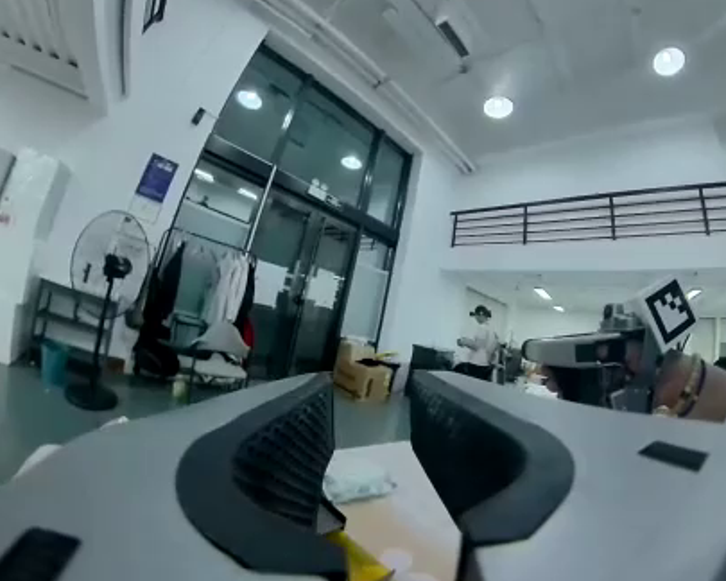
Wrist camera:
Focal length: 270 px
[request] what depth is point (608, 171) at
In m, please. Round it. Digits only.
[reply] 3.9
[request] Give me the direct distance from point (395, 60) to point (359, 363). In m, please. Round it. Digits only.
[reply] 5.7
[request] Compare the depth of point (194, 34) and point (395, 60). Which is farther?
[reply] point (395, 60)
